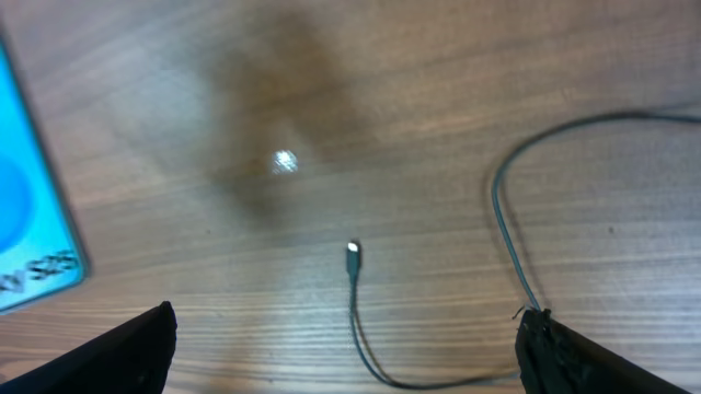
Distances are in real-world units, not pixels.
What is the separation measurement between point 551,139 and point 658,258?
0.404ft

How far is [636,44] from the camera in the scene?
23.2cm

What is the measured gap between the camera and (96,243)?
0.419m

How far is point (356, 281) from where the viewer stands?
1.115 ft

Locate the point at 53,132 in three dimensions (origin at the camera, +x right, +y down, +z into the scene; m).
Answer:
(-0.323, -0.070, 0.387)

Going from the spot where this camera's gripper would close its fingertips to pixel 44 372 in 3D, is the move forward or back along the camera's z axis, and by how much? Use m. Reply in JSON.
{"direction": "back", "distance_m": 0.035}

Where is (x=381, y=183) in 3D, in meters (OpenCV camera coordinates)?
(0.030, -0.011, 0.305)

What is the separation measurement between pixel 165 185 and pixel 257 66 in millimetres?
162

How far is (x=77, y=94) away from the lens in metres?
0.364

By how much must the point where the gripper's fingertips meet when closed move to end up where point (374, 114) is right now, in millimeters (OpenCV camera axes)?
(22, -102, 195)

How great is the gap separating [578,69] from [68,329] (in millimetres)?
653

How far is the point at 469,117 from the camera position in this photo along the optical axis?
0.892 ft

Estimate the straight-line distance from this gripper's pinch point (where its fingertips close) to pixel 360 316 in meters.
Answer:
0.270

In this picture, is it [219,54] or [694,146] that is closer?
[694,146]

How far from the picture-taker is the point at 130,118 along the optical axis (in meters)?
0.354

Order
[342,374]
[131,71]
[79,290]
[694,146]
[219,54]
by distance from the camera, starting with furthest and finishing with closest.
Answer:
[79,290], [342,374], [131,71], [219,54], [694,146]

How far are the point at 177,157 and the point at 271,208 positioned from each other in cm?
10.9

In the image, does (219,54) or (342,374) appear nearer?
(219,54)

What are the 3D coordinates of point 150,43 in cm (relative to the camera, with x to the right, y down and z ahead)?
(-18.1, -14.1, 32.4)

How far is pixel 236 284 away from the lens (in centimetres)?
38.0

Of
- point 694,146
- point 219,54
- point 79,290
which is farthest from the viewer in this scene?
point 79,290

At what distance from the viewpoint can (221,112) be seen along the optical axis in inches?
12.81

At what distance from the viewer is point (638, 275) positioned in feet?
0.896

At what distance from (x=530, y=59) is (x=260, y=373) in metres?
0.414

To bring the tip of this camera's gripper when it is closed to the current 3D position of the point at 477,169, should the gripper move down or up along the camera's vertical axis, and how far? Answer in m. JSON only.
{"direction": "up", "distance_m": 0.056}

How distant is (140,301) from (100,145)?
0.191m

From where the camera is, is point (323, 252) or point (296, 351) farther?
point (296, 351)
